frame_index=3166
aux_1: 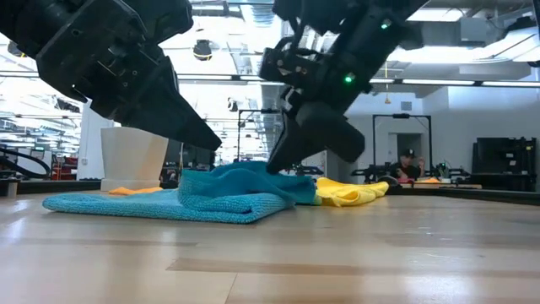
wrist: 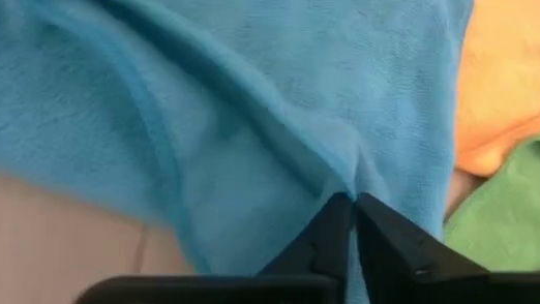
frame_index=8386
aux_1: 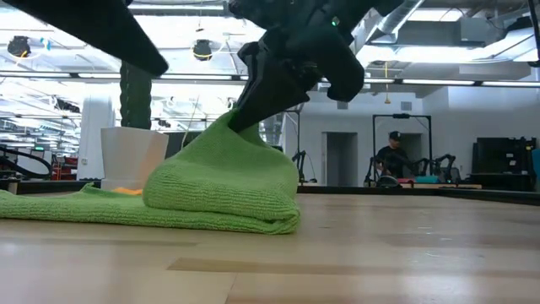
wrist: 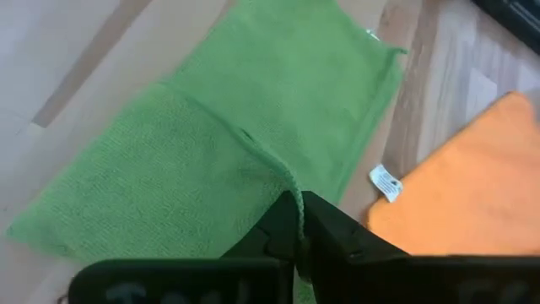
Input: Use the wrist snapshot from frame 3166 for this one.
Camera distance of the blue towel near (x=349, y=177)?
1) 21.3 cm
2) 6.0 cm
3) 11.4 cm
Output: 3)
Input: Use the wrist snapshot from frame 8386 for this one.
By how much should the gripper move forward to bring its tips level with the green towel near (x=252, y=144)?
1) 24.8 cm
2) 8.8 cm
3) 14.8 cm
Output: 2)
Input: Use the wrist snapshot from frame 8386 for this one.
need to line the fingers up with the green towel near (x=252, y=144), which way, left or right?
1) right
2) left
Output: 2)
